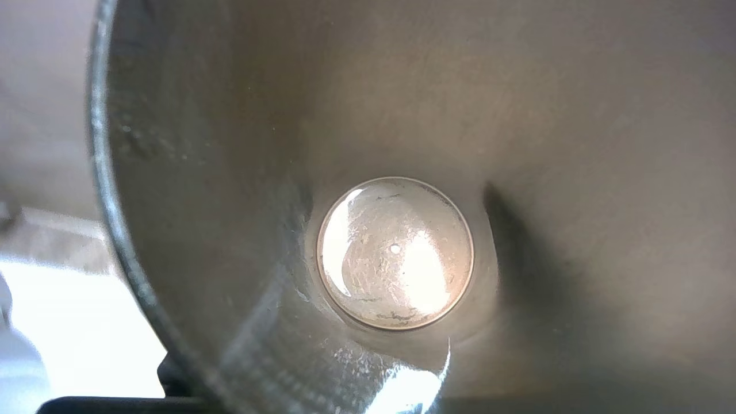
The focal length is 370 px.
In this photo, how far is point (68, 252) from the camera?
1.768ft

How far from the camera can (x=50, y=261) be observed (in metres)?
0.532

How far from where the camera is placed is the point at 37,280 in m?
0.503

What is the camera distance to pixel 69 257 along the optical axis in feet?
1.753

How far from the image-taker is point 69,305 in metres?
0.485

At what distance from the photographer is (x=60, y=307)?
48.4cm

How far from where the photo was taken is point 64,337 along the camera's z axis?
46.6 centimetres

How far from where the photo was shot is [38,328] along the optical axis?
18.69 inches
